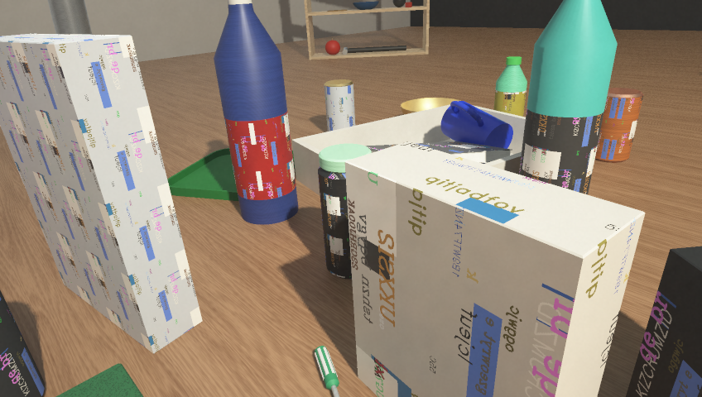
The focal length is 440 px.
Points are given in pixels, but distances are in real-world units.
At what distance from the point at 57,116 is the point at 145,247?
0.410 feet

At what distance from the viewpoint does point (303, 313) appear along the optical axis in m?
0.46

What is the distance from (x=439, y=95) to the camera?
1357mm

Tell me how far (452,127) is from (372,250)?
1.813 feet

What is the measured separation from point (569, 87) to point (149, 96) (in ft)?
4.89

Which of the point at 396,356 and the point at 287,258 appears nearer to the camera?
the point at 396,356

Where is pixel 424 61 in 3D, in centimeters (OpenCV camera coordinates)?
(33.7, -63.1, 201.5)

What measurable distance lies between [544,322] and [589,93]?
393mm

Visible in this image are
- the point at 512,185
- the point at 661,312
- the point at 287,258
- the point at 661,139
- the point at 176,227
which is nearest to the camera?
the point at 512,185

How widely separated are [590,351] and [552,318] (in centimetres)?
4.8

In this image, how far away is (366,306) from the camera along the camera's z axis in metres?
0.33

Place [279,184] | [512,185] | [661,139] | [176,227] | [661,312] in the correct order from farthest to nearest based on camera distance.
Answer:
[661,139] → [279,184] → [176,227] → [661,312] → [512,185]

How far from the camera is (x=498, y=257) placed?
8.32 inches

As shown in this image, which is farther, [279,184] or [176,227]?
[279,184]

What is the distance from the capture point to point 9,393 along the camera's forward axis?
335 mm

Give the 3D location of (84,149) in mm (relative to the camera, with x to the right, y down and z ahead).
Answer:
(-203, -37, 332)

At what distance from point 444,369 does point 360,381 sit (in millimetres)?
121

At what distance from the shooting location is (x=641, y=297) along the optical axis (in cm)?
45.2

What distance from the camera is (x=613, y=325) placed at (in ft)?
0.77

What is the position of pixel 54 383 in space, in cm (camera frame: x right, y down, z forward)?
(-26.4, 16.4, 38.8)

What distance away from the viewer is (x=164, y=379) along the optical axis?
0.39 metres

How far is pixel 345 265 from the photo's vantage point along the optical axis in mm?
493

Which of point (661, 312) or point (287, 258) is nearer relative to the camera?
point (661, 312)
